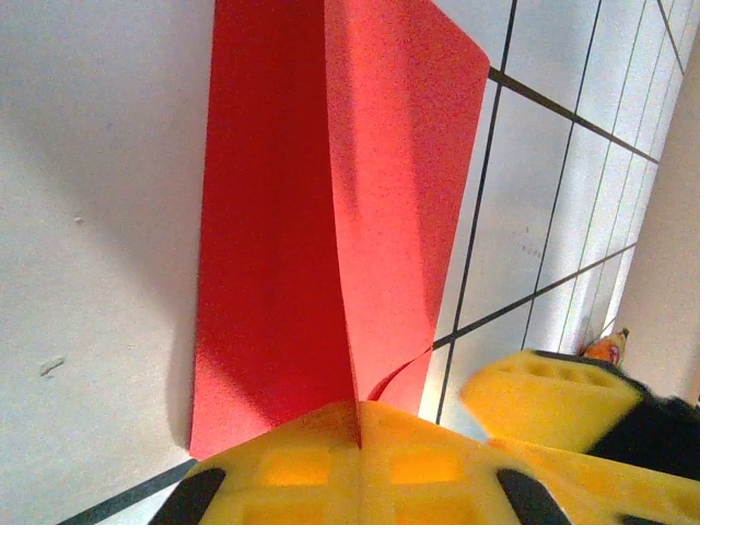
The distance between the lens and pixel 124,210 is 6.8 cm.
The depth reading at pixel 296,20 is 8.1 cm.
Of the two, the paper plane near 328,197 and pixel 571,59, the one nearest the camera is the paper plane near 328,197.
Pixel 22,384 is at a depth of 6.3 cm.
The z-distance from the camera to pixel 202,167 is 7.7 cm.
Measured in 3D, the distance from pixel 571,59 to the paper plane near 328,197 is 17.4 cm.
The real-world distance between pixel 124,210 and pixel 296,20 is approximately 4.8 cm.
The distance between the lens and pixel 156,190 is 7.1 cm.
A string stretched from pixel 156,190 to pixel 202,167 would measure 0.9 cm.
